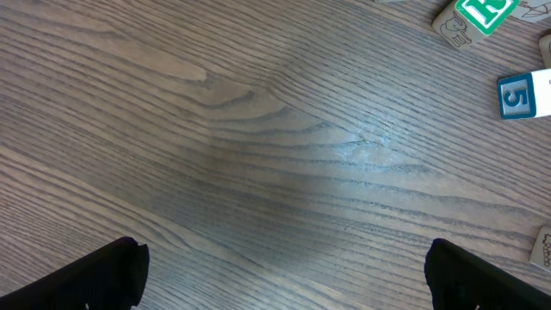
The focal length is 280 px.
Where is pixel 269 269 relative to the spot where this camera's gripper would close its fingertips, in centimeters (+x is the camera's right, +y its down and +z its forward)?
(-0.5, 5.8, 12.9)

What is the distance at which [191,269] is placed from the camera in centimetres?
22.7

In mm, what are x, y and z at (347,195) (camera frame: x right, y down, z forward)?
(55, 31, 218)

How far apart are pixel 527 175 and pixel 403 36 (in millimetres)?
141

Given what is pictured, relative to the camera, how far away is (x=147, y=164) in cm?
22.4

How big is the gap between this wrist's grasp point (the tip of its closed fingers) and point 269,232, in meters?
0.130

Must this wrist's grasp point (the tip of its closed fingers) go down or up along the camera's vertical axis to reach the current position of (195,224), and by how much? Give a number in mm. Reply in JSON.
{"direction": "down", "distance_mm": 21}

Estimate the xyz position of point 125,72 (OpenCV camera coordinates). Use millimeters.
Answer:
(-121, -66, 222)

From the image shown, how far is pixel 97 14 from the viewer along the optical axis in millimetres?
220

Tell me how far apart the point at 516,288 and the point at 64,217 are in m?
0.287

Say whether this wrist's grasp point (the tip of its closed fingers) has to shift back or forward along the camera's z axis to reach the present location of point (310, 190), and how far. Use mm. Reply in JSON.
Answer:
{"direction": "forward", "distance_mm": 124}

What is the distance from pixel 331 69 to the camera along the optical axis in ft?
0.700

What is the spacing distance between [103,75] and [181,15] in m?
0.079

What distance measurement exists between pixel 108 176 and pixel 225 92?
0.118m

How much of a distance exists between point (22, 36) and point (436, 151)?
13.41 inches

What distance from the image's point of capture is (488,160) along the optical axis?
211 mm

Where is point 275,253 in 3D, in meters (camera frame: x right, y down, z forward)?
(-0.001, 0.078, 0.223)

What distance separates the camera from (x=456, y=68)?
0.209 meters

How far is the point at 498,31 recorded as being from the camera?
0.206 metres

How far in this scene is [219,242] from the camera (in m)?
0.225

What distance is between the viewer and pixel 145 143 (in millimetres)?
224

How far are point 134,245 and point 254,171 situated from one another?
131 mm
